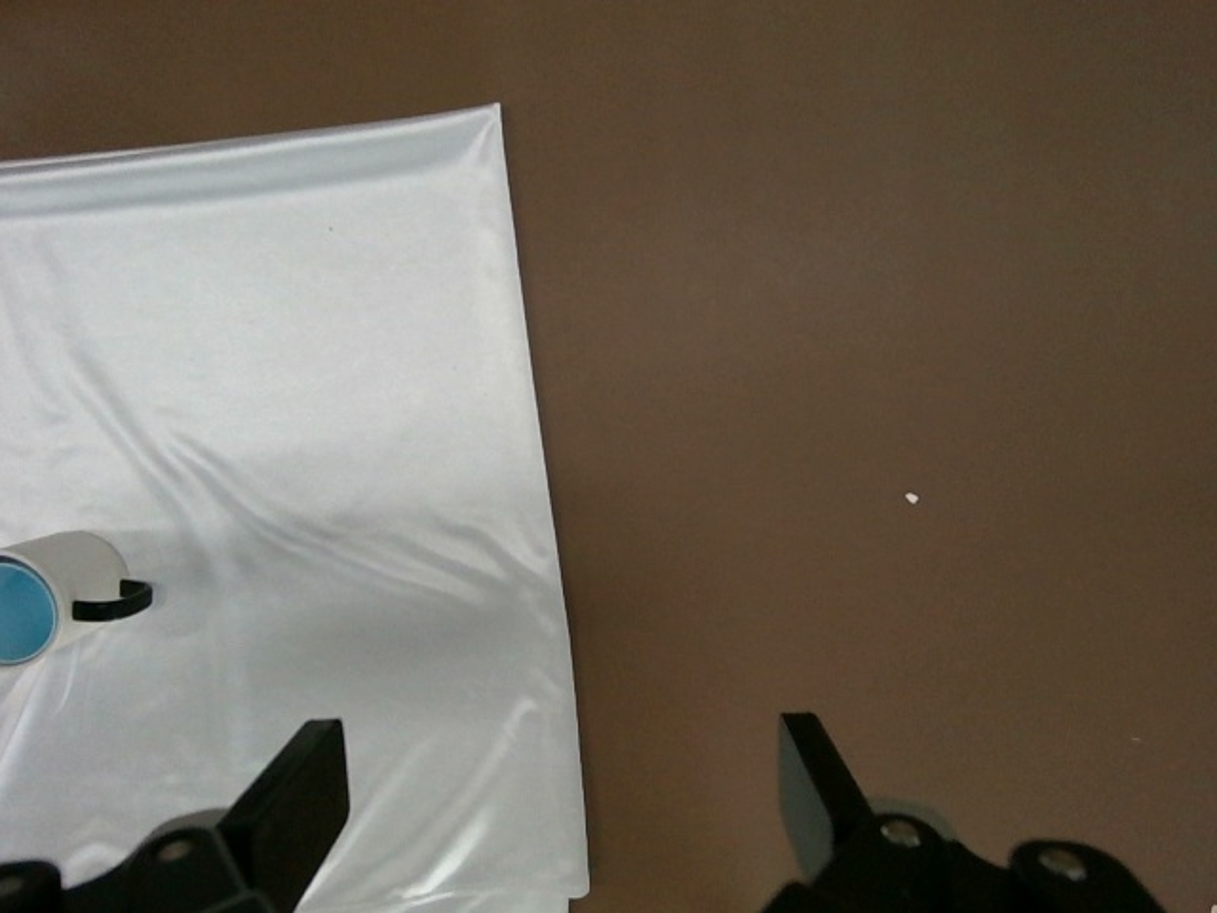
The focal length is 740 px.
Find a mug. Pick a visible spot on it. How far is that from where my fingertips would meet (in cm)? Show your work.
Where the fingertips would meet: pixel (564, 727), depth ≈ 16.4 cm
Mug: pixel (75, 562), depth ≈ 56.6 cm
Forward = object depth − fingertip depth = 56.6 − 16.4 = 40.2 cm
Right of the fingertips ≈ -40.7 cm
Down from the fingertips ≈ 2.0 cm
Distance = √(forward² + right² + down²) = √(40.2² + (-40.7)² + 2.0²) = 57.2 cm
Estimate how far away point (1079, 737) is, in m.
0.640
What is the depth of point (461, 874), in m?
0.656
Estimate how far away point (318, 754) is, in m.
0.135
